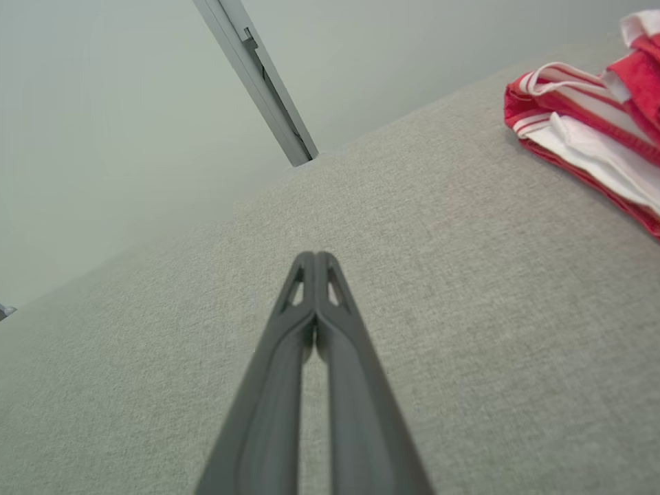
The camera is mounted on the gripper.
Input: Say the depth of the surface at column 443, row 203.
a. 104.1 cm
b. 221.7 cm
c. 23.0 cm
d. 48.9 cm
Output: c
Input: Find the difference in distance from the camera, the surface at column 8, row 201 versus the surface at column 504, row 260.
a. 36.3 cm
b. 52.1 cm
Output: b
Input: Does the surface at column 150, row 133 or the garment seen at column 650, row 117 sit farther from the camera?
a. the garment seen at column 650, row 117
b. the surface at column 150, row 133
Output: b
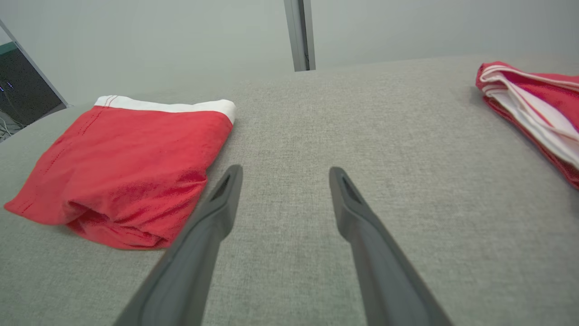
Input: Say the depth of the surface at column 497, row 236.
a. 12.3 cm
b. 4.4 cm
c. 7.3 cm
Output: a
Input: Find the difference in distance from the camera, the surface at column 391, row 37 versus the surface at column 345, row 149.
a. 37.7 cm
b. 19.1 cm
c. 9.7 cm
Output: a
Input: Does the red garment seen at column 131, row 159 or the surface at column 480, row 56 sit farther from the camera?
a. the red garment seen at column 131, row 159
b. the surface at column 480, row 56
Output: b
